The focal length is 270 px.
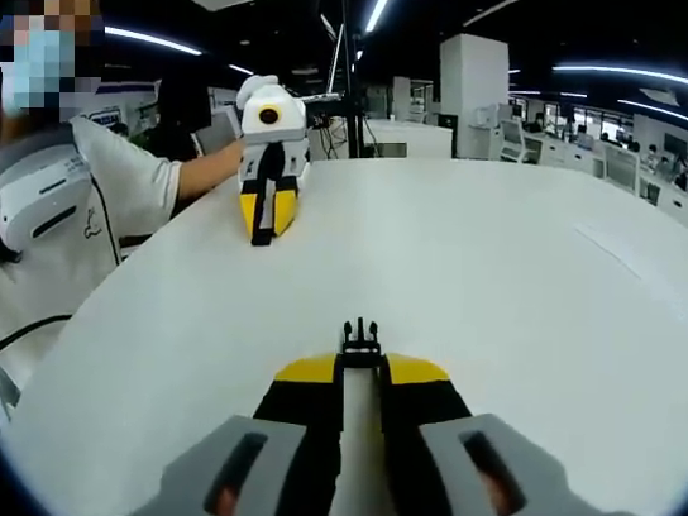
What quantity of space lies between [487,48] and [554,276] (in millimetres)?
5308

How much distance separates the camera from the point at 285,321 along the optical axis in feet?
0.55

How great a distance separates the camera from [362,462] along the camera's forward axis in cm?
8.8

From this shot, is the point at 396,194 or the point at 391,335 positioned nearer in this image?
the point at 391,335

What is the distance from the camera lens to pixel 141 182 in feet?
1.24

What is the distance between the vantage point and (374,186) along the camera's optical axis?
420 mm

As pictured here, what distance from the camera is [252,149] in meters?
0.32

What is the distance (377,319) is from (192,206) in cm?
39.2

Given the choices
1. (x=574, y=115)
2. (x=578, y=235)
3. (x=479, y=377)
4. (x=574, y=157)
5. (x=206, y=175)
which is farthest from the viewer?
(x=574, y=115)

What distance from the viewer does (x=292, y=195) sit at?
0.948ft

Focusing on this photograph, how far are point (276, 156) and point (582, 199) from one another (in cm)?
55.9

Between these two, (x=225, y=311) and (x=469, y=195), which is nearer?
(x=225, y=311)

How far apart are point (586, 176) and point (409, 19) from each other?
4661 mm

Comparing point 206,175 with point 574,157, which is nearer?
point 206,175

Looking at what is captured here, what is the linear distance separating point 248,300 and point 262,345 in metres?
0.05

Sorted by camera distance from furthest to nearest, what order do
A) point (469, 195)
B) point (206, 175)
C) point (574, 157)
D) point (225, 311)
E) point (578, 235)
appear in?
1. point (574, 157)
2. point (206, 175)
3. point (469, 195)
4. point (578, 235)
5. point (225, 311)

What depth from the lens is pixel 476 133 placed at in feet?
12.61

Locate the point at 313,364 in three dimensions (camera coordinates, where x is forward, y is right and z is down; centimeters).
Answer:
(10.4, -1.3, 4.5)

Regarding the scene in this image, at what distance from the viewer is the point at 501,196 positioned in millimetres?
362

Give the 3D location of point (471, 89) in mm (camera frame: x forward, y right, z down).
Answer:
(3585, 2193, -2947)

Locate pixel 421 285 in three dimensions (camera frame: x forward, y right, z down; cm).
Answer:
(19.2, 5.7, 2.1)

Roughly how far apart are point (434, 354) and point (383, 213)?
0.21 m

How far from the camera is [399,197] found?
0.36 meters
